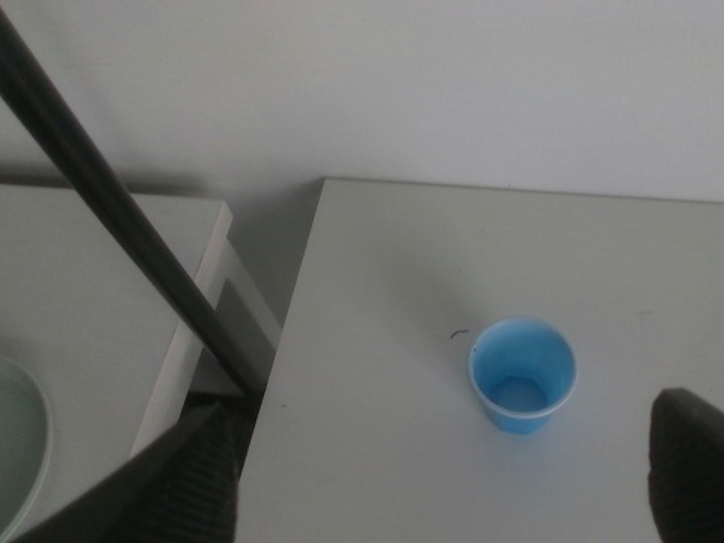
how far till the fingertips are even with the dark slanted bar at (x=95, y=196) -> Around 0.214 metres
